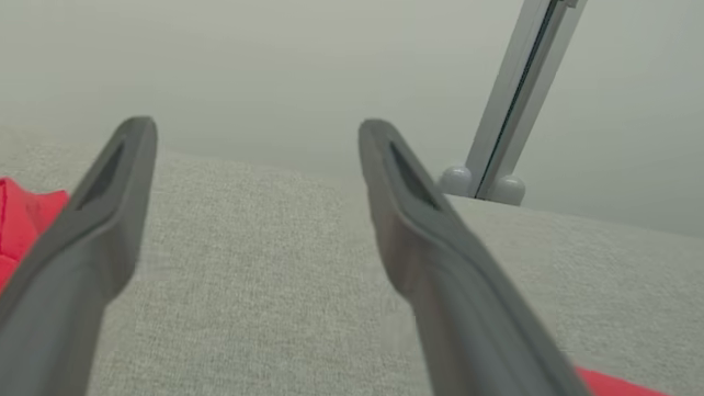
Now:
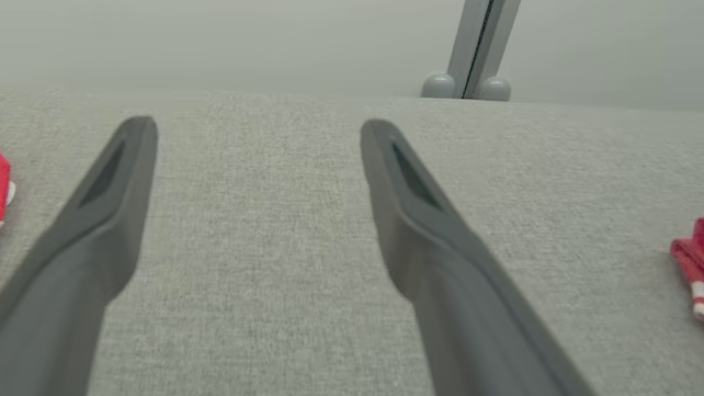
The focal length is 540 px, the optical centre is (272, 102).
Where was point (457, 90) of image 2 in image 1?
[472, 187]
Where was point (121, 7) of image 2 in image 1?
[167, 69]
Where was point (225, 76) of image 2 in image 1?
[254, 143]
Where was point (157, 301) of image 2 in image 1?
[204, 361]
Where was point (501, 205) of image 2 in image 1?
hidden
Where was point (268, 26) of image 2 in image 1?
[300, 103]
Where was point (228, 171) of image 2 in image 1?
[267, 248]
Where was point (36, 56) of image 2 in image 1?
[82, 103]
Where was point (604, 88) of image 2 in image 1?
[615, 198]
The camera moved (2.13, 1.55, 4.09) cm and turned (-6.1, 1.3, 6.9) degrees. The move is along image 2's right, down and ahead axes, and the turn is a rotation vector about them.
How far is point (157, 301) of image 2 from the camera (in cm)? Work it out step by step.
In image 1: (204, 361)
Lens distortion: small
Without the rotation = (204, 361) rotated by (6.1, -1.3, -6.9) degrees = (222, 301)
Shift in x = 222 − 157 = 65 px
Pixels from centre = 222 − 272 = -50 px
Depth = (focal length × move right − pixels from centre × move ahead) / shift = (540 × 2.13 − (-50) × 4.09) / 65 = (1150.2 − (-204.5)) / 65 = 1354.7 / 65 = 20.8 cm
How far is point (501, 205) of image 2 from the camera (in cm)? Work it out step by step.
In image 1: hidden, so can't triangulate
Estimated depth ≈ 26.6 cm
